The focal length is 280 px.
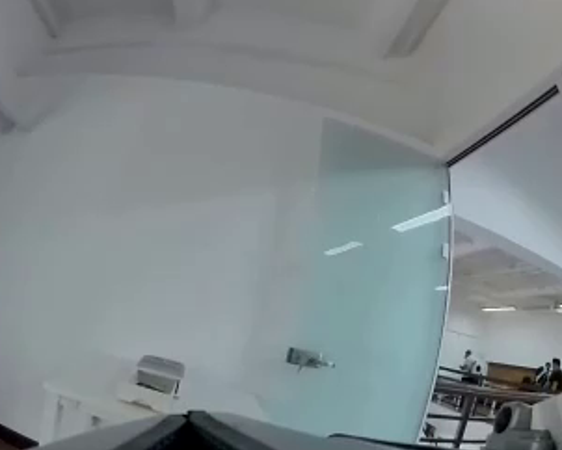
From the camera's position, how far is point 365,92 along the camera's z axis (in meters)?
2.19

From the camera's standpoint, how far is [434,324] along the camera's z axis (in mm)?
1544

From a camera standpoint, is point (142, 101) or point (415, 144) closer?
point (142, 101)

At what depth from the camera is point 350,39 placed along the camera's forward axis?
2325mm

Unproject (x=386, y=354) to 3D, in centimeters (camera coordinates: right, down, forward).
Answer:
(58.4, 64.6, 142.1)

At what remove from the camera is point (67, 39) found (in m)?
1.75

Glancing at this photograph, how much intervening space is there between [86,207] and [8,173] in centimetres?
66.4

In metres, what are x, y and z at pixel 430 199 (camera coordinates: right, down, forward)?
(0.916, -0.169, 1.766)

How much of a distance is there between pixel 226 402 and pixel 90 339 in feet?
2.56

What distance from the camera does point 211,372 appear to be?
48.66 inches

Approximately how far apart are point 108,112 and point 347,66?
1.80 m

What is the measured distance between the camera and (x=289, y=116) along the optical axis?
176.7cm

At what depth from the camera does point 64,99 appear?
1475 mm

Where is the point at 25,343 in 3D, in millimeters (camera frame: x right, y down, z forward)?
(-1345, 610, 992)

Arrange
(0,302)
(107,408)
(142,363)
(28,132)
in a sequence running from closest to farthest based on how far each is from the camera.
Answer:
(107,408) < (142,363) < (0,302) < (28,132)

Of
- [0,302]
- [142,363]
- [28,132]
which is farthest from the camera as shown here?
[28,132]

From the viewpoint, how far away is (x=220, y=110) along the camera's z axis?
5.489ft

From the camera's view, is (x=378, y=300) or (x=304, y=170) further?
(x=304, y=170)

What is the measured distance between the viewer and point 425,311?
5.079 ft

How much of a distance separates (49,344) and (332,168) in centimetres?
184.8

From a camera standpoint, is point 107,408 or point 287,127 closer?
point 107,408

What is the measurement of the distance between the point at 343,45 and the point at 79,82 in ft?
6.70

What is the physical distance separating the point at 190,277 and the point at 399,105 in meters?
2.03
